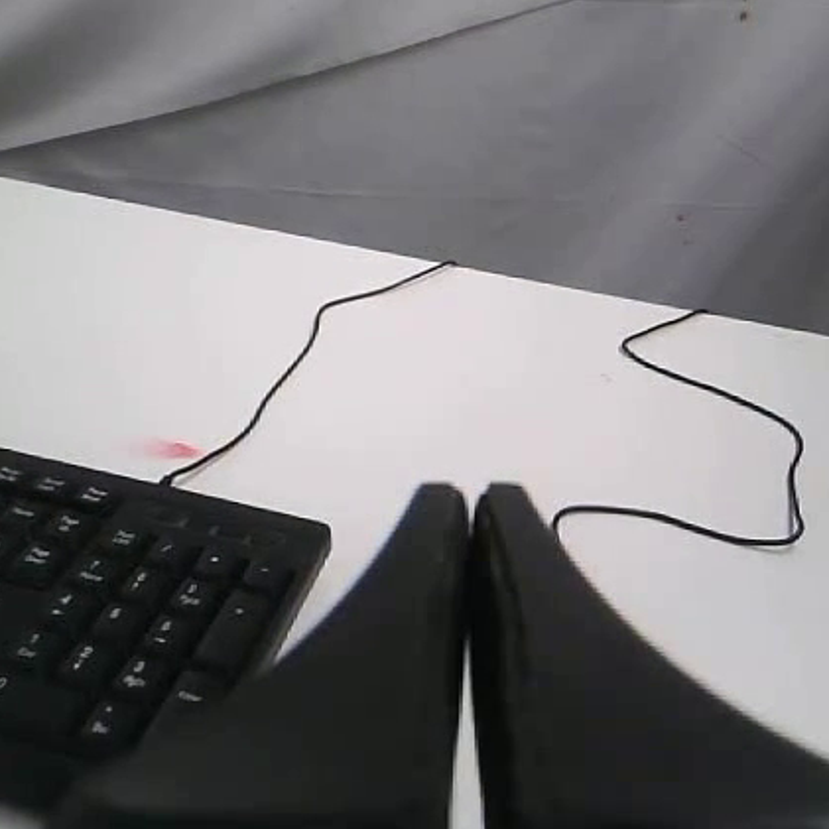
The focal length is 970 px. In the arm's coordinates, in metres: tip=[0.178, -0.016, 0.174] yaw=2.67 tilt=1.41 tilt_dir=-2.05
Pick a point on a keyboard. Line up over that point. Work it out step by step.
Keyboard: at (36, 613)
Spot straight below the gripper: below the image
Error right in the image ≈ -0.127 m
Error up in the image ≈ 0.160 m
Image right, in the arm's axes = (cos(yaw), sin(yaw)) = (cos(2.67), sin(2.67)) = (-0.891, 0.454)
Image up, in the arm's axes = (-sin(yaw), cos(yaw)) = (-0.454, -0.891)
Move = error right * image right + error up * image up = -0.127 * (-0.891, 0.454) + 0.160 * (-0.454, -0.891) = (0.041, -0.200) m
Goal = tip + move = (0.178, -0.016) + (0.041, -0.200) = (0.219, -0.216) m
Length of the move = sqrt(0.041^2 + (-0.200)^2) = 0.204 m
Lined up before the move (within 0.02 m)? 0.204 >= 0.02, so no
